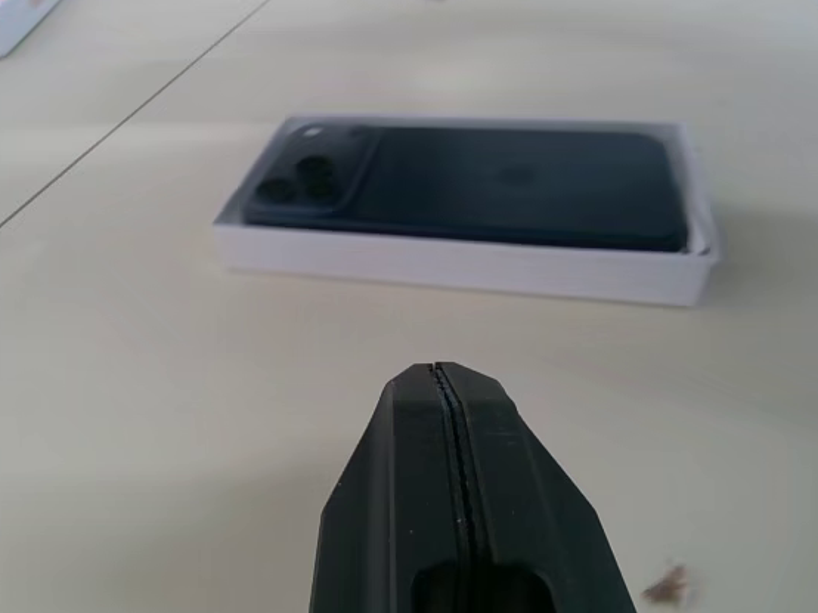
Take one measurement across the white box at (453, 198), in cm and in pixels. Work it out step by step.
Actual size ≈ 17.7 cm
Opposite edges: (241, 183), (712, 218)
Size in pixels = √((712 − 241)² + (218 − 183)²) = 472 px
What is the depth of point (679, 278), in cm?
18.4
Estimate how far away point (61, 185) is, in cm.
29.2
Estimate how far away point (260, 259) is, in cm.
22.0
